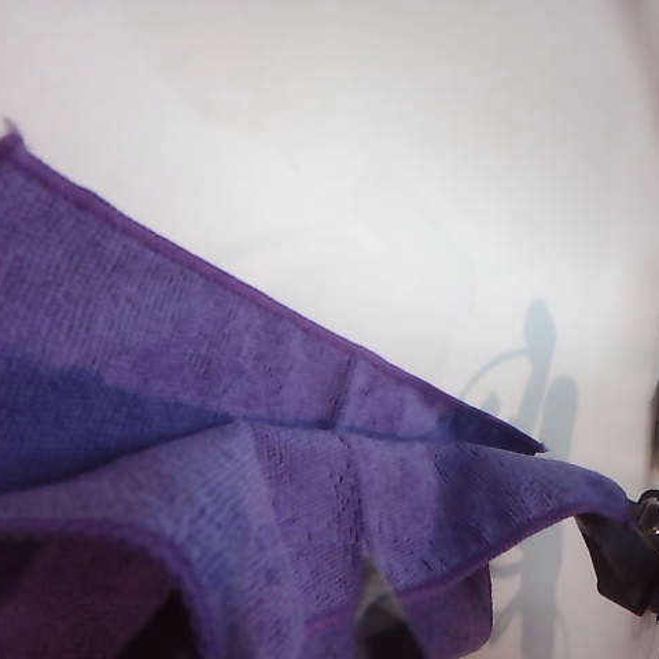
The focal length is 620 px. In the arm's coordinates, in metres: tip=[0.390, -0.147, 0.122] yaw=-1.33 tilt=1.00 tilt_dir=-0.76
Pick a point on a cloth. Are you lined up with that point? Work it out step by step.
Cloth: pixel (213, 453)
Going straight down, the gripper lands at: (90, 505)
Error right in the picture: about 0.040 m
Error up in the picture: about 0.003 m
Picture right, in the arm's axes = (cos(yaw), sin(yaw)) = (cos(-1.33), sin(-1.33)) = (0.238, -0.971)
Picture up, in the arm's axes = (-sin(yaw), cos(yaw)) = (0.971, 0.238)
Move = error right * picture right + error up * picture up = 0.040 * (0.238, -0.971) + 0.003 * (0.971, 0.238) = (0.012, -0.038) m
New position = tip + move = (0.390, -0.147) + (0.012, -0.038) = (0.402, -0.185) m
Length of the move = sqrt(0.012^2 + (-0.038)^2) = 0.040 m
Lined up (within 0.02 m)? 0.040 >= 0.02, so no
